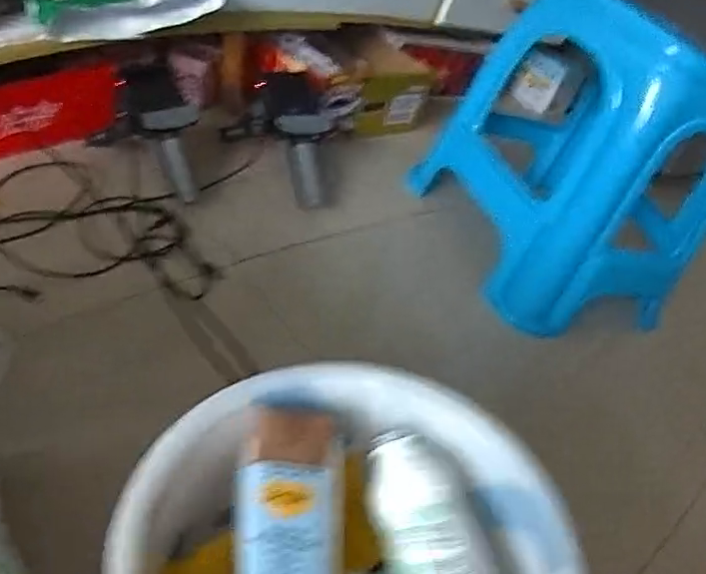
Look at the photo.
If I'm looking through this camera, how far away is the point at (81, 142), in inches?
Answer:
30.8 in
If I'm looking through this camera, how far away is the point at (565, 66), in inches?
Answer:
57.1 in
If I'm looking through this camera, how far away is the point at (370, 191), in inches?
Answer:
36.1 in
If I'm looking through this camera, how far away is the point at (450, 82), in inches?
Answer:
51.4 in
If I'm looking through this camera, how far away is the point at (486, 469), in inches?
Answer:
10.3 in
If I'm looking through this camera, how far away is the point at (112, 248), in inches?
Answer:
25.6 in
